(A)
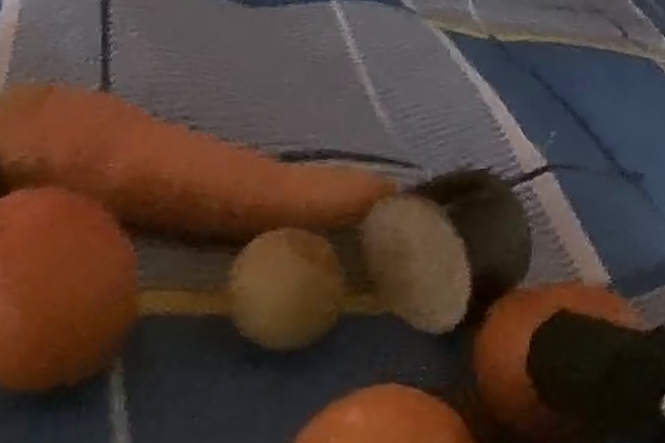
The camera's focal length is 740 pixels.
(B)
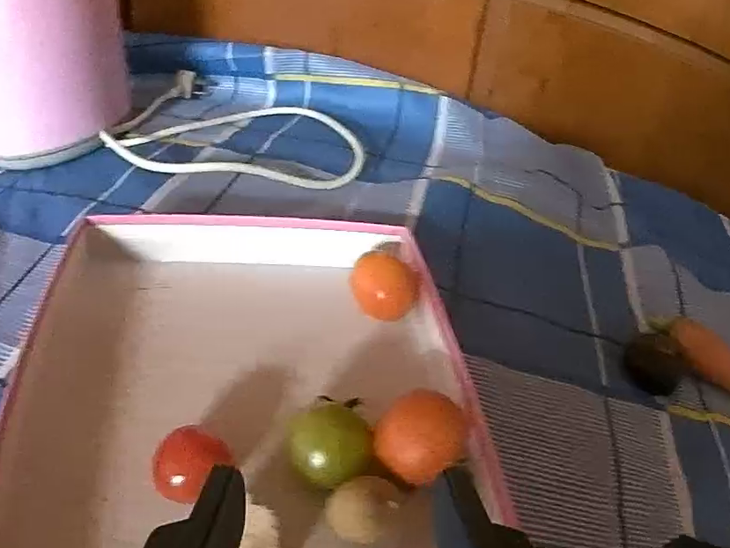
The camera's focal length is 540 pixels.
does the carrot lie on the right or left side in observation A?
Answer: left
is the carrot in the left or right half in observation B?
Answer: right
